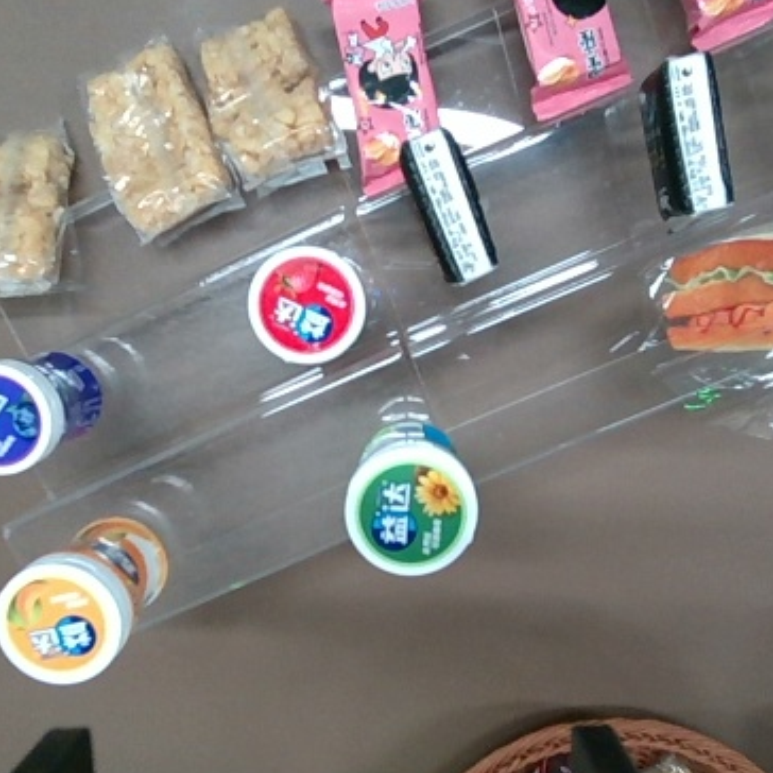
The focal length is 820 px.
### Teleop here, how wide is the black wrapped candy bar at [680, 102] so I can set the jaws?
36 millimetres

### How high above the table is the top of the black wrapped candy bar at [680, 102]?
144 millimetres

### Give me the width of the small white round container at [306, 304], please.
55 millimetres

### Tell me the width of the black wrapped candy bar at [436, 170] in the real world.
28 millimetres

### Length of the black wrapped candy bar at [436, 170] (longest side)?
73 millimetres

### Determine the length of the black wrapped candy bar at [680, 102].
71 millimetres

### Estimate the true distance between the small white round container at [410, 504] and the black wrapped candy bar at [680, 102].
234 millimetres

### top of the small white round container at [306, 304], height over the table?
169 millimetres

